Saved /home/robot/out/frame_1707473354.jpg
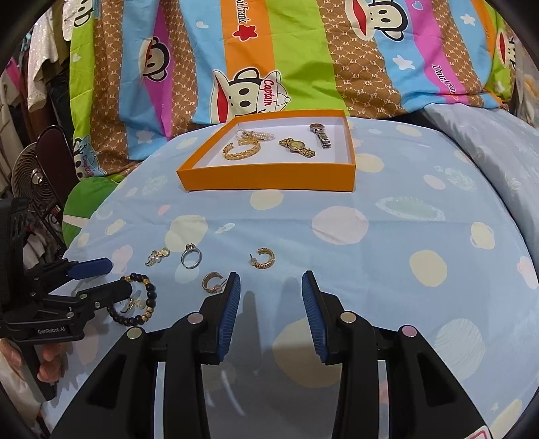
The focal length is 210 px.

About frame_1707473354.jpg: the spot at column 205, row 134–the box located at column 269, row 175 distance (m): 0.293
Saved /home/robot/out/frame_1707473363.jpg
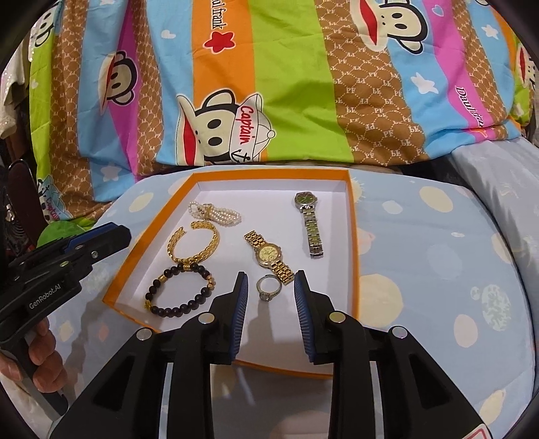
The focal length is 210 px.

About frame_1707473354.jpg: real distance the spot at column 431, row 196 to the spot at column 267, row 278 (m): 0.189
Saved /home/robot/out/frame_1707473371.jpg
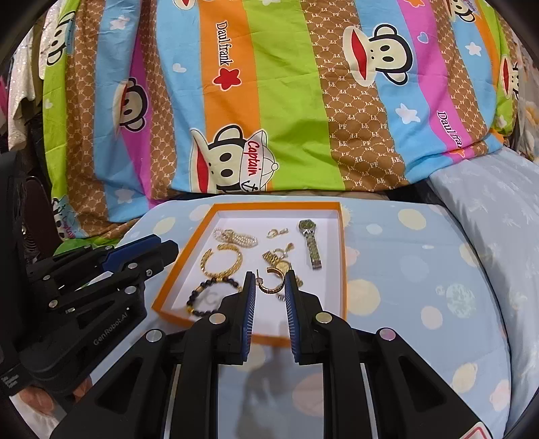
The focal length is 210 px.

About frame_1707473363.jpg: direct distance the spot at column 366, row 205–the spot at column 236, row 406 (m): 0.227
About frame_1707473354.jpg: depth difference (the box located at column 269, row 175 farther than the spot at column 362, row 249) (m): 0.059
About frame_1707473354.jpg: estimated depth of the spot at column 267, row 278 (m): 0.152
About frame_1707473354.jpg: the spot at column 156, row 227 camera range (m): 0.222
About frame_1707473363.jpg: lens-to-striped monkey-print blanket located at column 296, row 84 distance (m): 0.316
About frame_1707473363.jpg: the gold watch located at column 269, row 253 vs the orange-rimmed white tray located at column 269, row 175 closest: gold watch
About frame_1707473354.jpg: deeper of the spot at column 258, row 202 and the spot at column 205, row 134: spot at column 205, row 134
